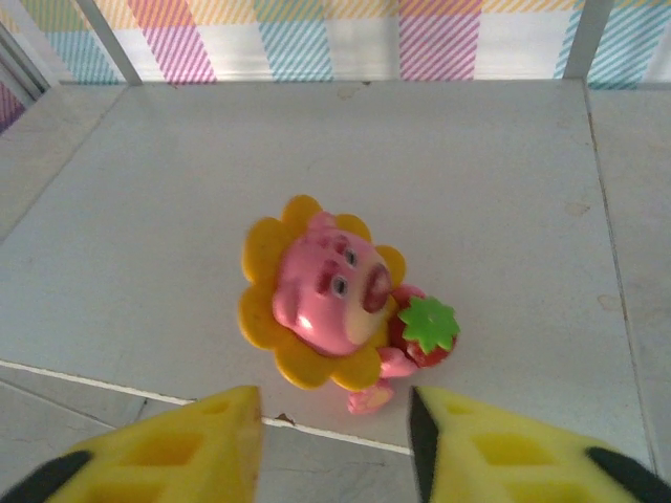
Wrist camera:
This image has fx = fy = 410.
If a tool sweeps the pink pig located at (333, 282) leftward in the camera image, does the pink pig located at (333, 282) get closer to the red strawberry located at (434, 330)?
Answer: No.
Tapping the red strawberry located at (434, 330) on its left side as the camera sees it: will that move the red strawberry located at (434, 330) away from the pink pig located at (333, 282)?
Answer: Yes.
